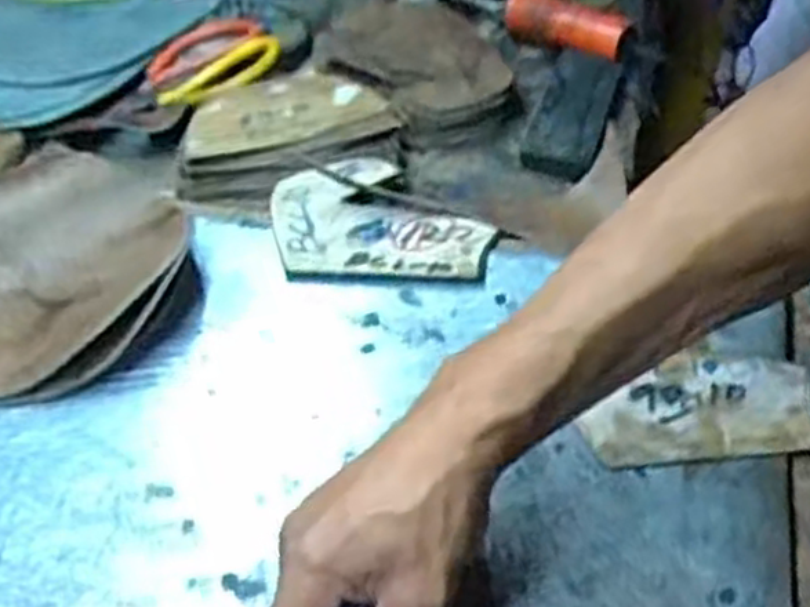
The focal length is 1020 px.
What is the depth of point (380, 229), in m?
0.65
